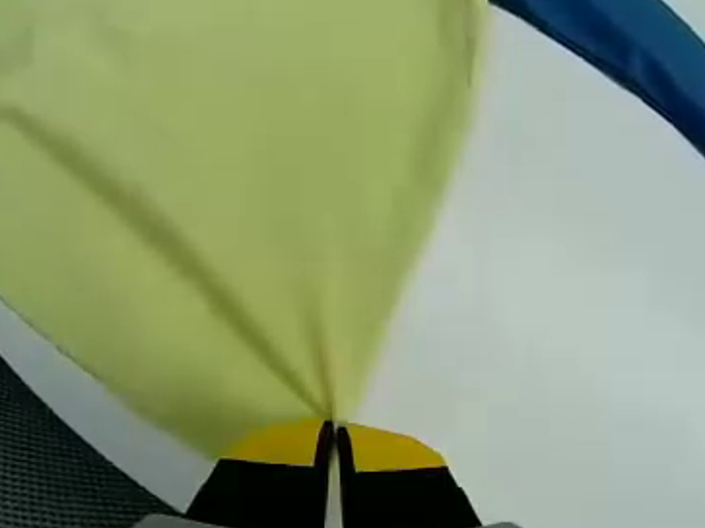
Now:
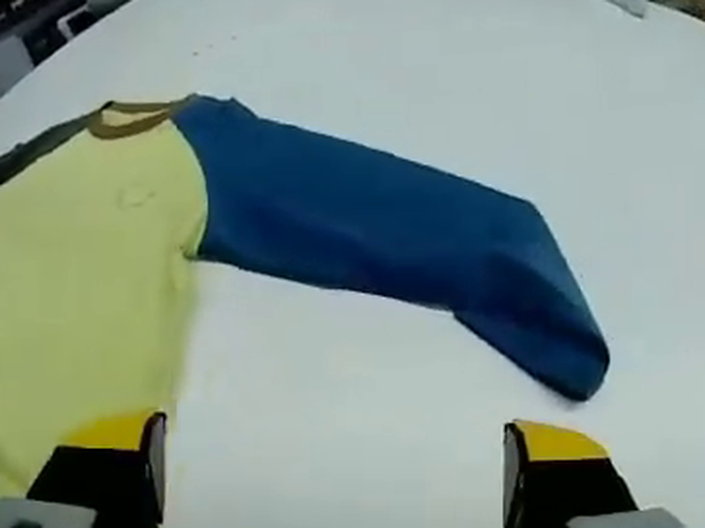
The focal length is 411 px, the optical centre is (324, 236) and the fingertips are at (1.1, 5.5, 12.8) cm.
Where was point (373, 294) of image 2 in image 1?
[657, 111]
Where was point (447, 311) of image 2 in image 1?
out of view
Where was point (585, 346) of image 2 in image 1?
out of view
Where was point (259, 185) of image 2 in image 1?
out of view
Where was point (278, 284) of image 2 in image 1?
[573, 58]
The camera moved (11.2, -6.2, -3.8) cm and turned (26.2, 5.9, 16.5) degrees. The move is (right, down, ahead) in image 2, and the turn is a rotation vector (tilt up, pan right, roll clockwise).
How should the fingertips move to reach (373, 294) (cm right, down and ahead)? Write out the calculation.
Match in image 1: (657, 111)
Lens distortion: too large to triangulate
Estimated depth ≈ 22.6 cm
Right of the camera = (x - centre x) · depth / focal length = (373 - 324) · 22.6 / 411 = 2.7 cm
Down from the camera = (y - centre y) · depth / focal length = (294 - 236) · 22.6 / 411 = 3.2 cm
Offset = (right, down, depth) - fingertips = (2.7, 3.2, 22.6) - (1.1, 5.5, 12.8) = (1.6, -2.3, 9.8) cm
Is that point where the fingertips would close? no
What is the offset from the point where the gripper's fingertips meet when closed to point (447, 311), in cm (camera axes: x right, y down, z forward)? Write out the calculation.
Match in image 1: out of view, so can't triangulate
Estimated depth ≈ 21.1 cm
Right of the camera ≈ 6.6 cm
Down from the camera ≈ 4.0 cm
Offset = (right, down, depth) - fingertips = (6.6, 4.0, 21.1) - (1.1, 5.5, 12.8) = (5.5, -1.5, 8.3) cm
Is that point where the fingertips would close? no
